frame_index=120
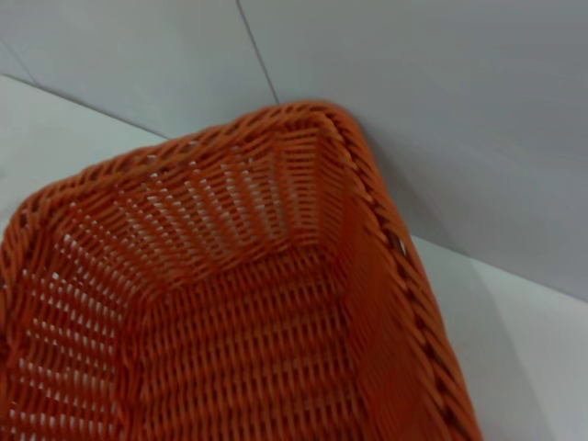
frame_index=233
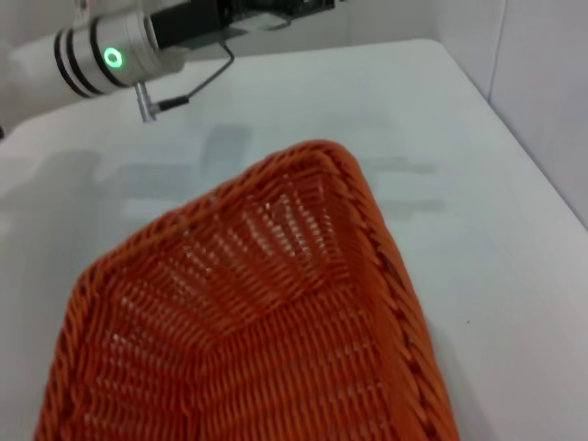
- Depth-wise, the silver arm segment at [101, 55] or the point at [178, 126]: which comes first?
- the silver arm segment at [101, 55]
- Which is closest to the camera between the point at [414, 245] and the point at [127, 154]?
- the point at [414, 245]
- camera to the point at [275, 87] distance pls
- 71.1 centimeters
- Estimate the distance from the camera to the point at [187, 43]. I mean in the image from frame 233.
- 44.0 centimeters
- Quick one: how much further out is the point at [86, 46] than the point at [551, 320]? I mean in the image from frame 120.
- 14.1 centimeters
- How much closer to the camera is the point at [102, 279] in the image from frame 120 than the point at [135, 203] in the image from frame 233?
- 18.9 centimeters
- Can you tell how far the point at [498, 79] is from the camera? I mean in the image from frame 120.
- 22.1 centimeters
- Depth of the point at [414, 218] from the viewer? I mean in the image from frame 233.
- 48.9 centimeters
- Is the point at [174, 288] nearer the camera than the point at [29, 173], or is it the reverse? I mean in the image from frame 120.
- the point at [174, 288]
